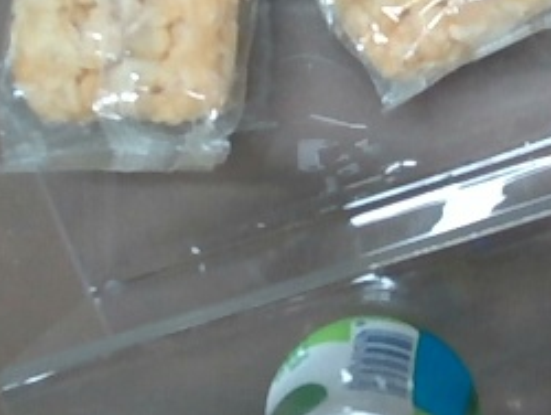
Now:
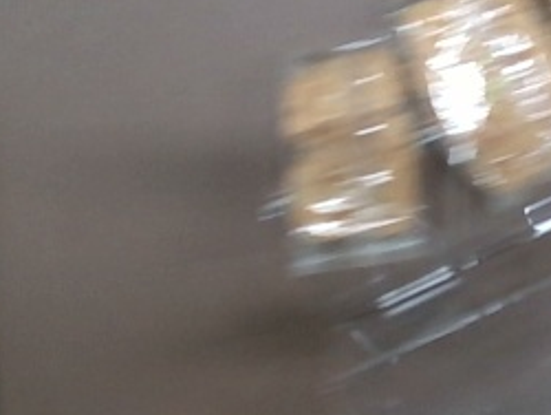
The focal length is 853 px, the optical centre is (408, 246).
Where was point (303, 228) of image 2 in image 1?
[25, 91]
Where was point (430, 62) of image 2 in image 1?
out of view
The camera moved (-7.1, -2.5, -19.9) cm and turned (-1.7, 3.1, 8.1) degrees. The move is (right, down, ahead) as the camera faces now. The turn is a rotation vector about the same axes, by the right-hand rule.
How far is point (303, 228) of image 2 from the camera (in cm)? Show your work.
Match in image 1: (25, 91)
Lens distortion: small
Without the rotation = (25, 91) rotated by (1.7, -3.1, -8.1) degrees = (-55, 121)
Disparity in x = -55 − 303 = -358 px
Pixels from centre = -55 − 408 = -463 px
Depth = (focal length × move right − pixels from centre × move ahead) ÷ disparity = (853 × (-7.1) − (-463) × (-19.9)) ÷ (-358) = (-6056.3 − 9213.7) ÷ (-358) = -15270 ÷ (-358) = 42.7 cm
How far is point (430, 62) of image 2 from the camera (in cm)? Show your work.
Match in image 1: out of view, so can't triangulate
Depth by eye ≈ 42.9 cm
